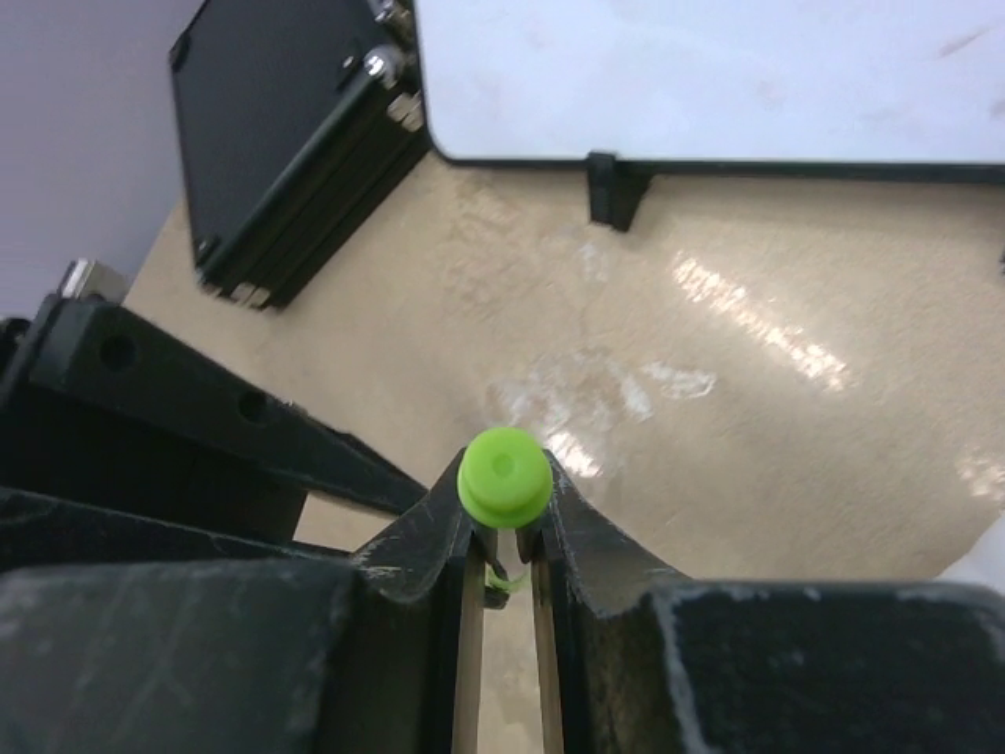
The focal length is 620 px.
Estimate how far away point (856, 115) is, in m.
0.192
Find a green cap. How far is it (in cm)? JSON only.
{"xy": [504, 475], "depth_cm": 8.3}
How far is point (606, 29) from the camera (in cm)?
24.2
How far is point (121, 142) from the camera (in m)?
0.595
